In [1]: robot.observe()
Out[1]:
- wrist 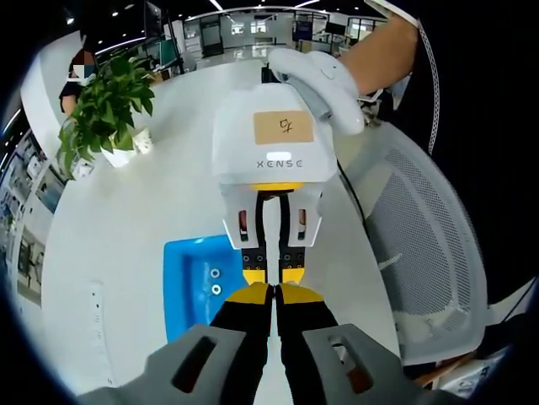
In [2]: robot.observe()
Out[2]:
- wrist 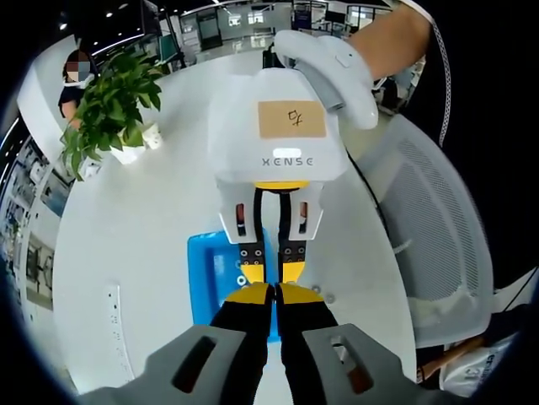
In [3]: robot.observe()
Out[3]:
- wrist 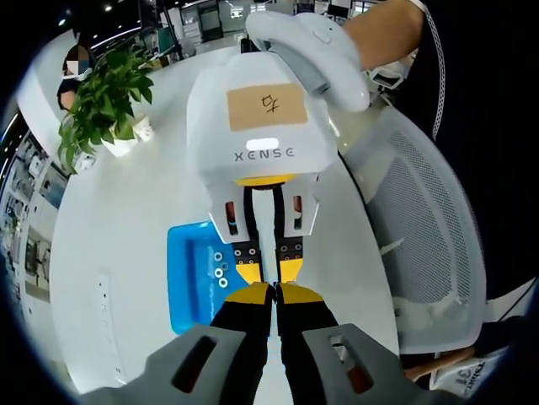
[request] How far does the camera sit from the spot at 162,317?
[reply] 22.1 cm
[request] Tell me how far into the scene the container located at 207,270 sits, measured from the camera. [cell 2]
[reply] 26.8 cm
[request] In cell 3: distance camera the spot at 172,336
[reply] 20.6 cm
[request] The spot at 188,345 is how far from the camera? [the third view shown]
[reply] 4.1 cm
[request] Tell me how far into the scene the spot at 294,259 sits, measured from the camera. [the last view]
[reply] 14.7 cm
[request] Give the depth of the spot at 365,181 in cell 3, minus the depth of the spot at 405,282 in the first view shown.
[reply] 11.2 cm
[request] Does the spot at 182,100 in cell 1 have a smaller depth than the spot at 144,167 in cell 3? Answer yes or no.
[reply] no
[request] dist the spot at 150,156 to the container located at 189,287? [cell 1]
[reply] 40.7 cm
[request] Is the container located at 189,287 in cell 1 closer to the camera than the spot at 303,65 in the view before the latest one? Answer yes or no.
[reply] no
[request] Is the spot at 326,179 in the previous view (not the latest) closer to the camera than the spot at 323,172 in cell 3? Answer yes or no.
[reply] yes
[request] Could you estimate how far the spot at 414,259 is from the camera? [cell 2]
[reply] 24.7 cm
